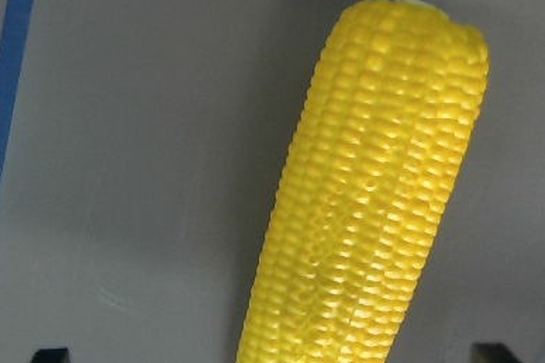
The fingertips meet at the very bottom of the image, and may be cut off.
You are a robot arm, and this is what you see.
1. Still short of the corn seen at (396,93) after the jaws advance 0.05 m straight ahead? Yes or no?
No.
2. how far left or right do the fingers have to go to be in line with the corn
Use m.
right by 0.040
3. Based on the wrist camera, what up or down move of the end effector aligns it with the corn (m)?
up by 0.064
